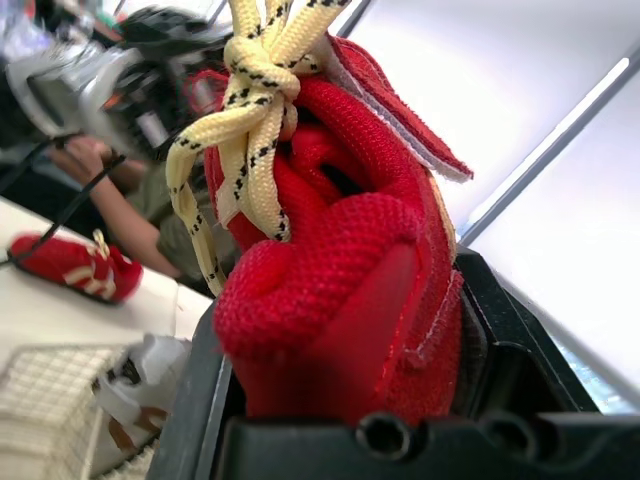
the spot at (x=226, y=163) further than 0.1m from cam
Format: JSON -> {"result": false}
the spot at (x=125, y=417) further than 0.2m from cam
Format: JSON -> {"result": true}
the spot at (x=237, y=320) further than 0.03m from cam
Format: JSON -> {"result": true}
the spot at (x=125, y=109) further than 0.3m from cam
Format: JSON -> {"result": false}
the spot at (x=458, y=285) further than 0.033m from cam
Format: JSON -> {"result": true}
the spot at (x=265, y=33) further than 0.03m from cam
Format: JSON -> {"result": true}
